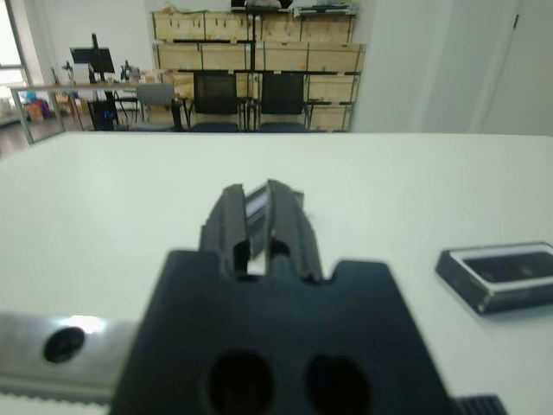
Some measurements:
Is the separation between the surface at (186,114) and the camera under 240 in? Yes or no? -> Yes
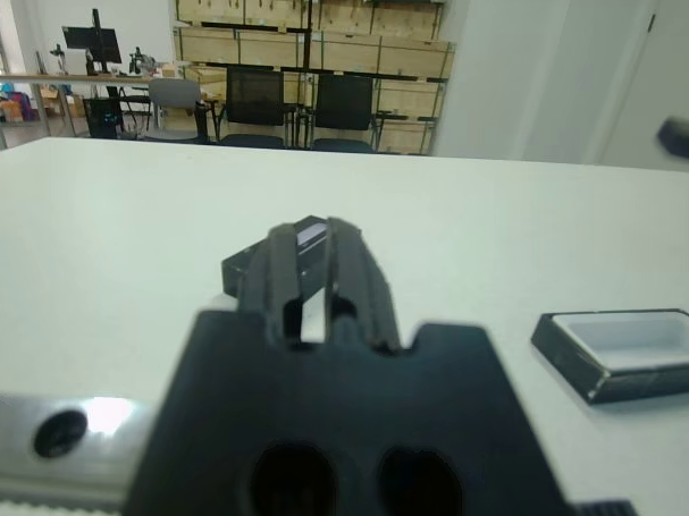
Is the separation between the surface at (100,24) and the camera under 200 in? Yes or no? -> Yes
